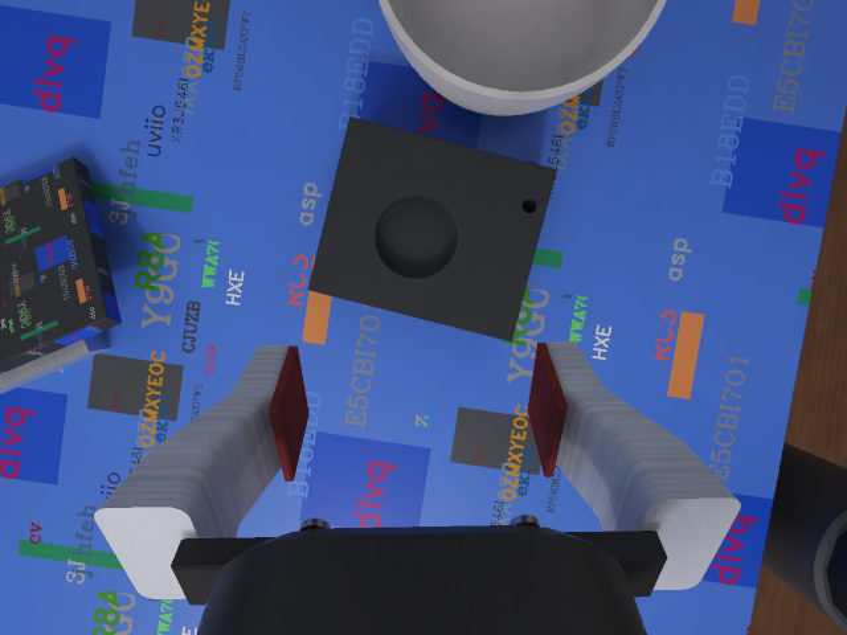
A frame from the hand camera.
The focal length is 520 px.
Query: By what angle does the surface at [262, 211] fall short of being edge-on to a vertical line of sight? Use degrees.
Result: Around 90 deg.
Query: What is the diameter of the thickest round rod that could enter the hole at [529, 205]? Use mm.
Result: Around 7 millimeters.
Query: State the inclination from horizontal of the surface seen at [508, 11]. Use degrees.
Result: Around 0 deg.
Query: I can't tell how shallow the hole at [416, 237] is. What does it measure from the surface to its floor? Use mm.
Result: Around 9 millimeters.
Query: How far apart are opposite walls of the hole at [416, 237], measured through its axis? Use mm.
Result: Around 42 millimeters.
